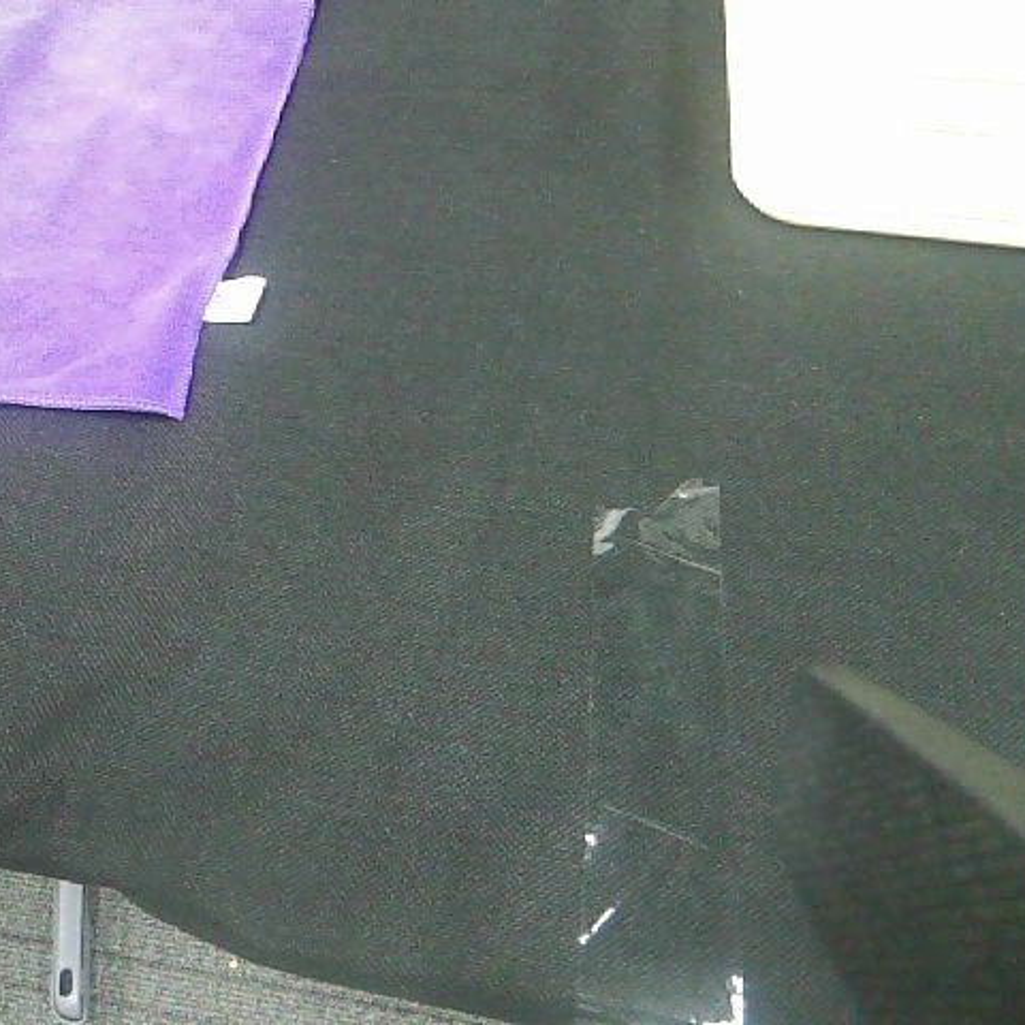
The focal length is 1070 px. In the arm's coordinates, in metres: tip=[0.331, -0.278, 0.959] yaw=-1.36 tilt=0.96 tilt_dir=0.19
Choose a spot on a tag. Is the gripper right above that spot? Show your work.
Tag: pixel (240, 300)
Going straight down, the gripper lands: below the image
Offset right in the image ≈ -0.041 m
Offset up in the image ≈ 0.269 m
Image right, in the arm's axes = (cos(yaw), sin(yaw)) = (cos(-1.36), sin(-1.36)) = (0.209, -0.978)
Image up, in the arm's axes = (-sin(yaw), cos(yaw)) = (0.978, 0.209)
Move = offset right * image right + offset up * image up = -0.041 * (0.209, -0.978) + 0.269 * (0.978, 0.209) = (0.255, 0.096) m
Target = tip + move = (0.331, -0.278) + (0.255, 0.096) = (0.586, -0.182) m
Distance to move = sqrt(0.255^2 + 0.096^2) = 0.272 m
Lined up (within 0.02 m)? 0.272 >= 0.02, so no
